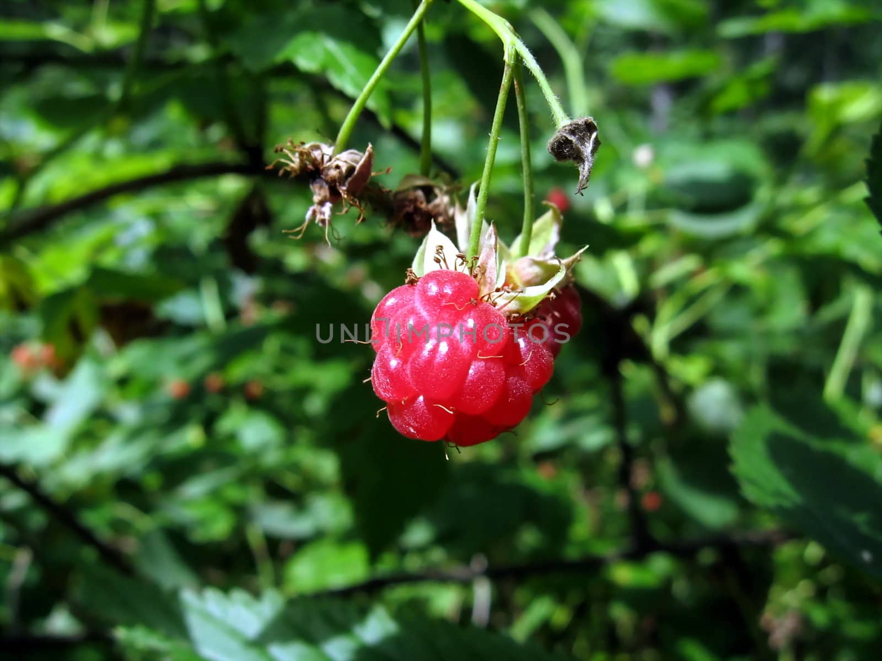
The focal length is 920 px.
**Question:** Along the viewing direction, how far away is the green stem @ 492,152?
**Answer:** Roughly 0.078 m from the viewpoint.

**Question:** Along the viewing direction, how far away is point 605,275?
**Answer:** Roughly 0.177 m from the viewpoint.

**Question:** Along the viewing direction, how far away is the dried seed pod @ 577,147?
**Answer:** Roughly 0.077 m from the viewpoint.

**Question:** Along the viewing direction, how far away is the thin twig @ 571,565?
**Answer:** Roughly 0.142 m from the viewpoint.

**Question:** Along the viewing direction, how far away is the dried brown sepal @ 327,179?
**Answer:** Roughly 0.090 m from the viewpoint.

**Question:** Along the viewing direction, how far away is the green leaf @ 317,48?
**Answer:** Roughly 0.101 m from the viewpoint.

